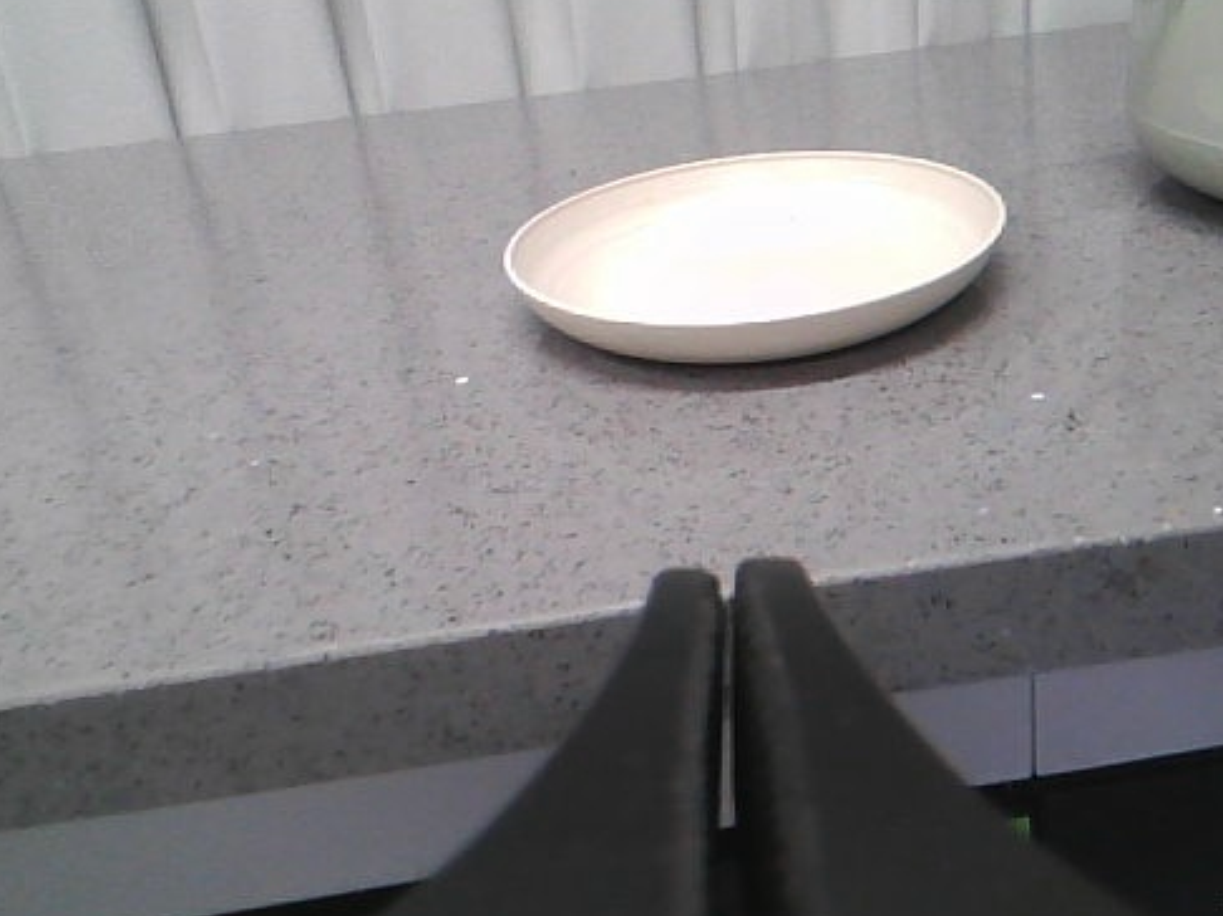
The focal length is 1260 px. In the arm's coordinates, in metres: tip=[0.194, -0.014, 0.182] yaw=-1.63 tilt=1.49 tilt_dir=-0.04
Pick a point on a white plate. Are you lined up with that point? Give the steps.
White plate: pixel (768, 255)
Spot straight below the gripper: (724, 653)
Error right in the image ≈ 0.009 m
Error up in the image ≈ 0.394 m
Image right, in the arm's axes = (cos(yaw), sin(yaw)) = (cos(-1.63), sin(-1.63)) = (-0.059, -0.998)
Image up, in the arm's axes = (-sin(yaw), cos(yaw)) = (0.998, -0.059)
Move = error right × image right + error up × image up = 0.009 × (-0.059, -0.998) + 0.394 × (0.998, -0.059) = (0.393, -0.032) m
New position = tip + move = (0.194, -0.014) + (0.393, -0.032) = (0.587, -0.046) m
Distance to move = √(0.393² + (-0.032)²) = 0.394 m
Lined up (within 0.02 m)? 0.394 ≥ 0.02, so no
